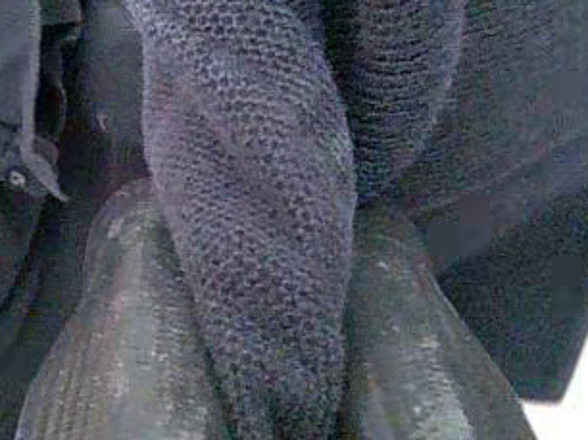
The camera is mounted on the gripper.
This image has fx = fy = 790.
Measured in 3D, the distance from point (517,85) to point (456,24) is one inch.
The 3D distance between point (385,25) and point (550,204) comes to two inches.
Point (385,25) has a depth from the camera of three inches.
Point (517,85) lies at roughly four inches from the camera.
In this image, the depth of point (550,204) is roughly four inches.
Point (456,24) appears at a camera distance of three inches.
